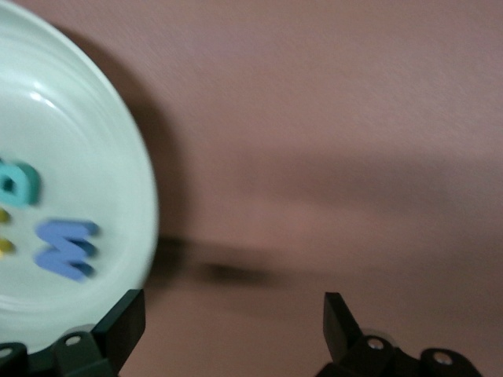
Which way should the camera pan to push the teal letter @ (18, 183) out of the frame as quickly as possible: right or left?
right

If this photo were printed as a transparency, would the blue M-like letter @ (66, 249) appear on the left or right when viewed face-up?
left

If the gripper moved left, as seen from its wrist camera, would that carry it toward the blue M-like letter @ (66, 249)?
yes

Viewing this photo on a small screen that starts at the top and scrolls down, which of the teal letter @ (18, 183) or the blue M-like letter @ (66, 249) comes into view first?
the teal letter

